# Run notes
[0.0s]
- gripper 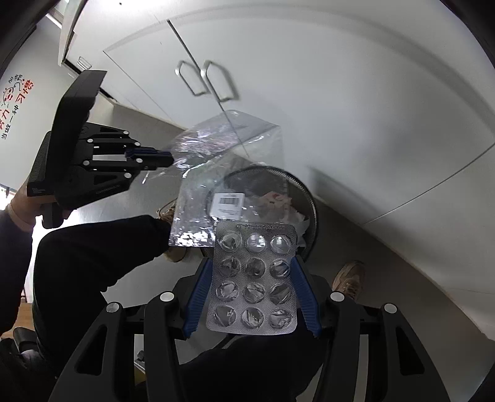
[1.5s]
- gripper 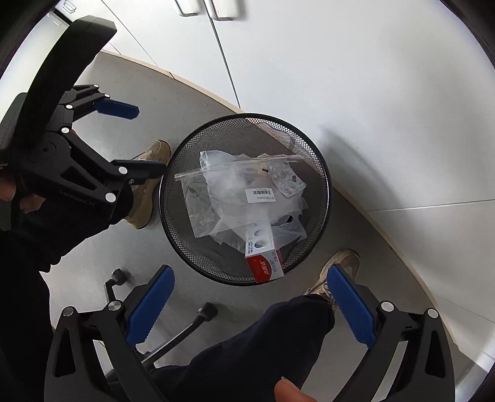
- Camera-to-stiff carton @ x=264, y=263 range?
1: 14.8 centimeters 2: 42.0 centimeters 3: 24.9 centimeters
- 3
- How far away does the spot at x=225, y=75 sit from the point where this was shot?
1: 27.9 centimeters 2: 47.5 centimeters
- 1
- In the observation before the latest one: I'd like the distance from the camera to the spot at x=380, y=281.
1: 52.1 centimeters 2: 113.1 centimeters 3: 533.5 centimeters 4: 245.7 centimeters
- 1
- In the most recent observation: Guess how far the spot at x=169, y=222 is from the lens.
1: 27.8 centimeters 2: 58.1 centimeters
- 1
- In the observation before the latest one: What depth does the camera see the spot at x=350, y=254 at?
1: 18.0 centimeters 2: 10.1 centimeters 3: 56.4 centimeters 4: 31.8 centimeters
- 3
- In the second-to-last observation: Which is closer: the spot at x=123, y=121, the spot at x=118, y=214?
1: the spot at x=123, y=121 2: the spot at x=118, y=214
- 2
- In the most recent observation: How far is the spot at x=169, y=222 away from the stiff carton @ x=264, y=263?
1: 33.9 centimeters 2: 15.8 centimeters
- 2
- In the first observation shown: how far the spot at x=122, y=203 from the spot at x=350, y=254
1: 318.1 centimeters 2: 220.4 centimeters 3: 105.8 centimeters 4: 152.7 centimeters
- 3
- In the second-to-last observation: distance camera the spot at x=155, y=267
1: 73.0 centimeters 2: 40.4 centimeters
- 1
